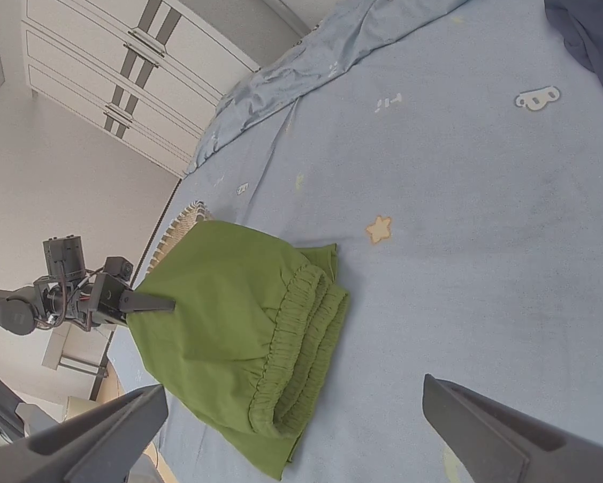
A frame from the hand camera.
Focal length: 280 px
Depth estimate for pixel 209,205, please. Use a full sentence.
The photo places pixel 209,205 at a depth of 81.1 cm.
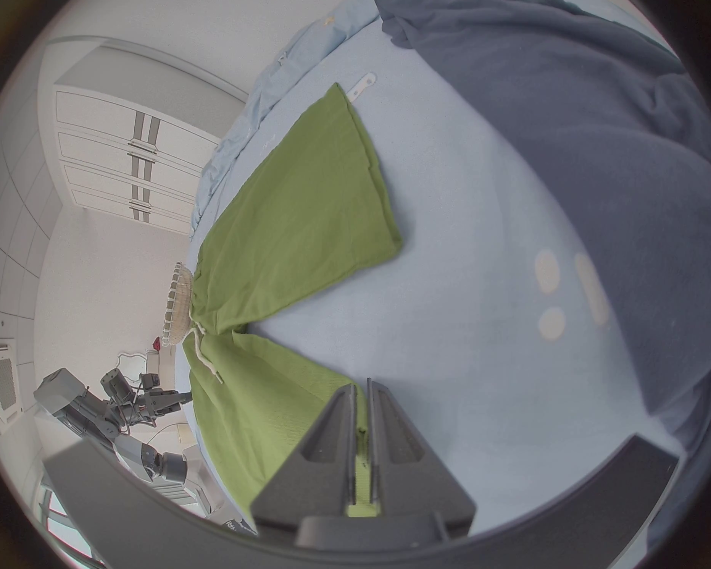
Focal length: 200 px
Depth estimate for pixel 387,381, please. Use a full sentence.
The photo places pixel 387,381 at a depth of 8.9 cm.
